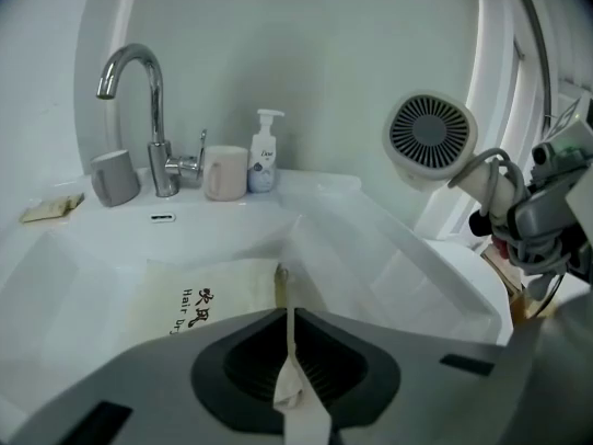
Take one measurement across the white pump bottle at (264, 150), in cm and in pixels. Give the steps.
True size ≈ 16.6 cm
Opposite edges: (258, 192), (270, 109)
Size in pixels = √((270 − 258)² + (192 − 109)²) = 84 px
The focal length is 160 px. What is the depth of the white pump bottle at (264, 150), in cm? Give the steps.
Depth = focal length × true size / size in pixels = 160 × 16.6 / 84 = 31.6 cm
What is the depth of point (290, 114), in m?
0.44
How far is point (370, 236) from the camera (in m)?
0.33
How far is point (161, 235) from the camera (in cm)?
27.8
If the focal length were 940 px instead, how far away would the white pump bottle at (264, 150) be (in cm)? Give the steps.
Depth = focal length × true size / size in pixels = 940 × 16.6 / 84 = 185.8 cm
